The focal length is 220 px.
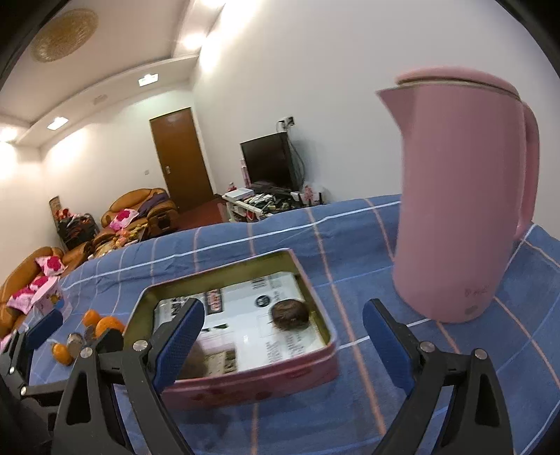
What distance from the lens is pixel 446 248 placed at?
0.444ft

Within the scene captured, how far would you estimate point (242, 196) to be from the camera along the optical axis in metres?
2.086

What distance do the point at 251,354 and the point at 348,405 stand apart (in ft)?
0.332

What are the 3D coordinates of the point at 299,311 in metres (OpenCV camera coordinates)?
(0.015, 0.065, 0.192)

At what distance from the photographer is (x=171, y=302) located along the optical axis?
25.4 centimetres

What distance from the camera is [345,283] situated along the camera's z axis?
0.803 ft

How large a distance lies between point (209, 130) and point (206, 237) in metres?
3.691

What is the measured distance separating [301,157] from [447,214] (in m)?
1.549

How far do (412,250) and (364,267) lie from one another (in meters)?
0.087

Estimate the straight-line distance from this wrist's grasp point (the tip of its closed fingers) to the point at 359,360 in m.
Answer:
0.093

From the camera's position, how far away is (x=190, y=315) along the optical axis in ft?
0.299

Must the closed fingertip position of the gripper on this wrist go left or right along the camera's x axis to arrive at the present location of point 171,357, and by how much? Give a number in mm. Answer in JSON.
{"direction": "left", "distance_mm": 45}

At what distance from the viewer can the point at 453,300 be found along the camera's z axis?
14.2 centimetres

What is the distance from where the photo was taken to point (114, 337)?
101 millimetres

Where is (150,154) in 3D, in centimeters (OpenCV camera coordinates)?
(-257.2, -167.7, 336.6)

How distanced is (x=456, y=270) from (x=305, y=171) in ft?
5.123

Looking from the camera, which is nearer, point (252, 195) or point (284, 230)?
point (284, 230)

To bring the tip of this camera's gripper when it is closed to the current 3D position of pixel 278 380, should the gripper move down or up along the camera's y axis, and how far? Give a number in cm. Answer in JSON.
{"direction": "down", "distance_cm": 5.9}

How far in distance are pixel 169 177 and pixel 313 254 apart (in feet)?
14.153

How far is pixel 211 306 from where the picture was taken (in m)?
0.252

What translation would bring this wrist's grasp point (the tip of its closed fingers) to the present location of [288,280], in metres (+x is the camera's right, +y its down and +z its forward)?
(0.006, 0.013, 0.139)

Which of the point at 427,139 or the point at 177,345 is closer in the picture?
the point at 177,345

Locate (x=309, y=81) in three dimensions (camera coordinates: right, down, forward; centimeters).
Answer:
(17.5, -104.7, 112.2)

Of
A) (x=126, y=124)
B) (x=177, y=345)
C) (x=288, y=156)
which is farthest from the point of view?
(x=126, y=124)

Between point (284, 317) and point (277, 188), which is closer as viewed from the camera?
point (284, 317)

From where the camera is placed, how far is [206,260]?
299mm

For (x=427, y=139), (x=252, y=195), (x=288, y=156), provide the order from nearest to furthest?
(x=427, y=139) → (x=288, y=156) → (x=252, y=195)
